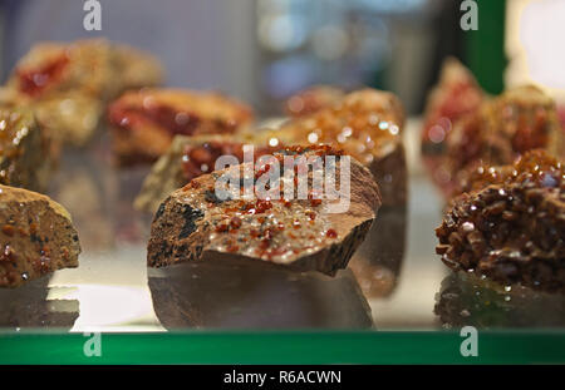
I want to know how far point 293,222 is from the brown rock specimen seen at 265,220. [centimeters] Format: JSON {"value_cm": 0.9}
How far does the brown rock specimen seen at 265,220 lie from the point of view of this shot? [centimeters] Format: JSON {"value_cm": 31.8}
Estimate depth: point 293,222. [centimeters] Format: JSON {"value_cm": 31.7}
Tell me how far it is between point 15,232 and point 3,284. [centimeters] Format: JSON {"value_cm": 1.6}
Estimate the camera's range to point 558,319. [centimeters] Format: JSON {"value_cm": 29.5}
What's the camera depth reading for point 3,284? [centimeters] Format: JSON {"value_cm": 32.1}
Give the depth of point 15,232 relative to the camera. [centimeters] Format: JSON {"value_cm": 32.3}
